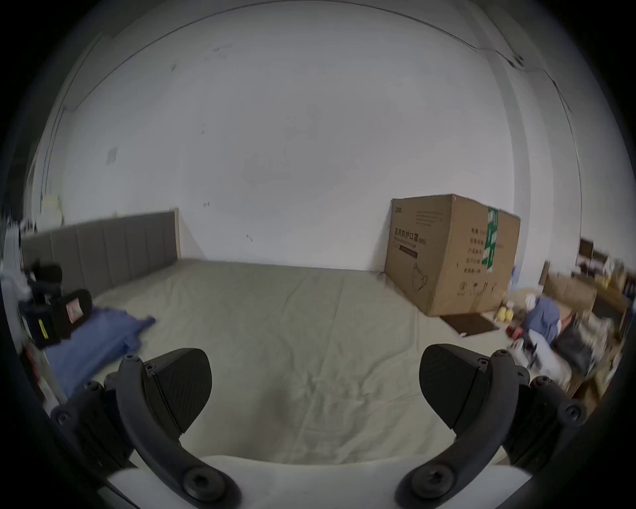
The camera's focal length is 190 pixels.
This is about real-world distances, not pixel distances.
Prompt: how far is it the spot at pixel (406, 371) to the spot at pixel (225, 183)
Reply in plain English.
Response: It comes to 135.8 cm.

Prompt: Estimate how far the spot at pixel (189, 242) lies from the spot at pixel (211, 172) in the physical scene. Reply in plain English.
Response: roughly 52.7 cm

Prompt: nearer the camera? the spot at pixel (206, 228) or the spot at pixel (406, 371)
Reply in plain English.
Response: Looks like the spot at pixel (406, 371).

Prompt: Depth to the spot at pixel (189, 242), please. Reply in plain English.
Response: Estimated at 118.5 cm.

